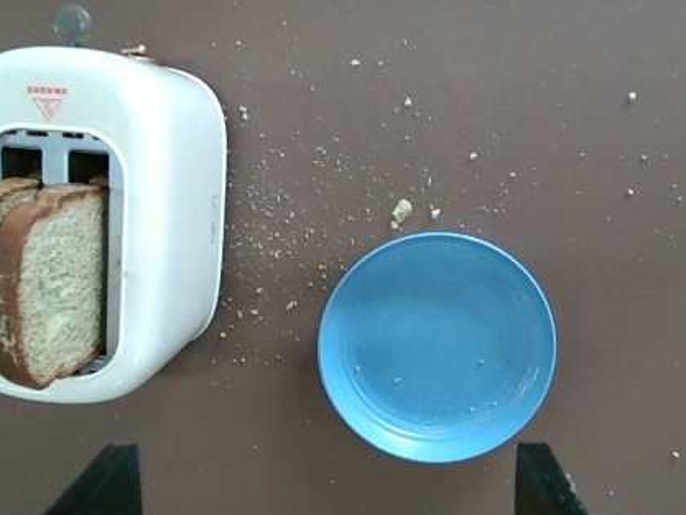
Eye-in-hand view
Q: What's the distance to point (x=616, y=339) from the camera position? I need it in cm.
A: Around 54.5 cm.
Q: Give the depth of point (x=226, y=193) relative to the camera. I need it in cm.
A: The depth is 54.1 cm.
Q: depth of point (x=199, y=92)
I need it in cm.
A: It's about 47.6 cm away.
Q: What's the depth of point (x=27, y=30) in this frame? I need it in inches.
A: It's 20.7 in away.
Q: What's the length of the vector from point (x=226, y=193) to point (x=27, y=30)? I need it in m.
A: About 0.212 m, straight-line.
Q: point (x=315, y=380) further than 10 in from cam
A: yes
